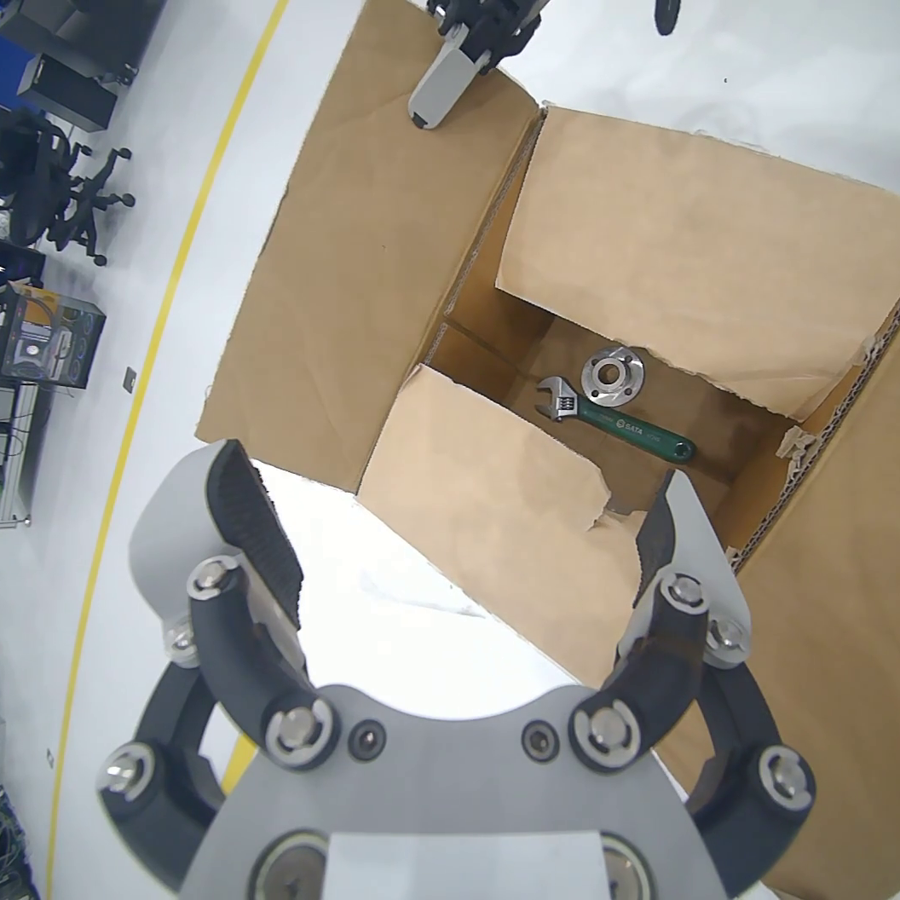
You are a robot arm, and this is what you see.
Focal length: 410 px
Which direction of camera yaw, right or left, would bring the round metal flange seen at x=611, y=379 closer to the middle of the image?
right
If this image were projected onto a see-through screen, is the round metal flange on the right or left for viewers on the projector's side?
right
Is a small rightward camera yaw a good way to centre the box seen at x=827, y=332?
yes
Say someone nudges the box seen at x=827, y=332 straight toward the middle of the picture. Would it slide left or right?
left
